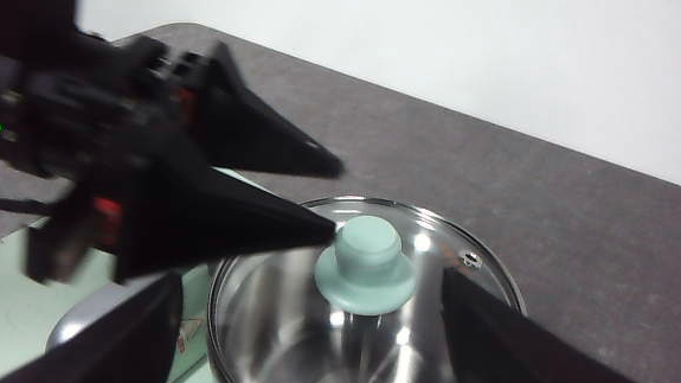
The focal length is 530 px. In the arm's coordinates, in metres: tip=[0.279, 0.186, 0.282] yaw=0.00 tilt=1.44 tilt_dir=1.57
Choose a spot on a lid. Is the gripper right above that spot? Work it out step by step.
Lid: pixel (278, 351)
Where the gripper would land: below the image
Error right in the image ≈ -0.023 m
Error up in the image ≈ 0.118 m
Image right, in the arm's axes = (cos(yaw), sin(yaw)) = (cos(0.00), sin(0.00)) = (1.000, 0.000)
Image up, in the arm's axes = (-sin(yaw), cos(yaw)) = (0.000, 1.000)
Move = error right · image right + error up · image up = -0.023 · (1.000, 0.000) + 0.118 · (0.000, 1.000) = (-0.023, 0.118) m
New position = tip + move = (0.279, 0.186) + (-0.023, 0.118) = (0.256, 0.304) m
Length of the move = √((-0.023)² + 0.118²) = 0.120 m
Lined up (within 0.02 m)? 0.120 ≥ 0.02, so no
